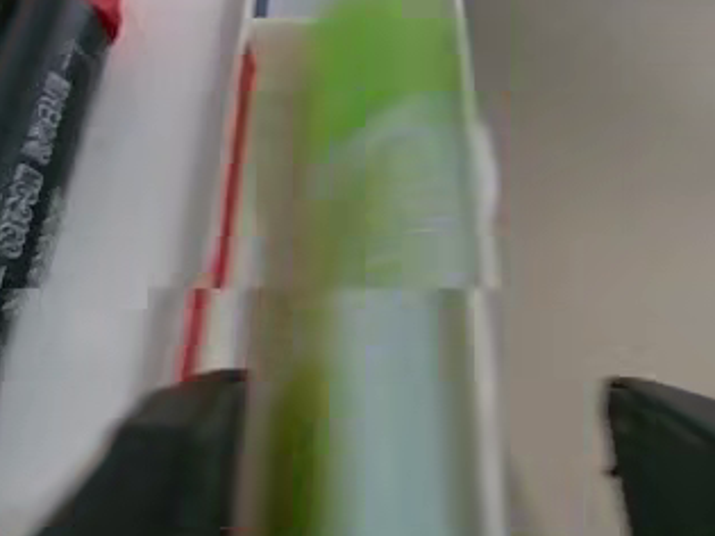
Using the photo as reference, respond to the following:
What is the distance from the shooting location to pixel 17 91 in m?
0.153

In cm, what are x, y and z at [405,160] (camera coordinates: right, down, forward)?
(0.7, -1.5, 12.9)

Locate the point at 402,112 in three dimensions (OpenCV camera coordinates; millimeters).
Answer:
(7, -23, 135)

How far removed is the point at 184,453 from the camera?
0.084 meters

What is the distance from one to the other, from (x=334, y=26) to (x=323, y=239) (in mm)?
42

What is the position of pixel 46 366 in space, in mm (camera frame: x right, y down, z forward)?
(-48, 15, 139)

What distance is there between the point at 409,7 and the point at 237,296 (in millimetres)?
55

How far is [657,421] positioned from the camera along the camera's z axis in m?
0.092

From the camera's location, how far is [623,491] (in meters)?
0.102

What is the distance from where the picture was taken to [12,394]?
0.445 feet

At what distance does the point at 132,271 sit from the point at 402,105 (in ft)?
0.173

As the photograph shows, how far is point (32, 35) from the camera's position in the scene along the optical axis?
0.163 m

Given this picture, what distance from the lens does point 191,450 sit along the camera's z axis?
86 mm

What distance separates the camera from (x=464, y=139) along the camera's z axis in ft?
0.448

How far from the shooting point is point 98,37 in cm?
17.3
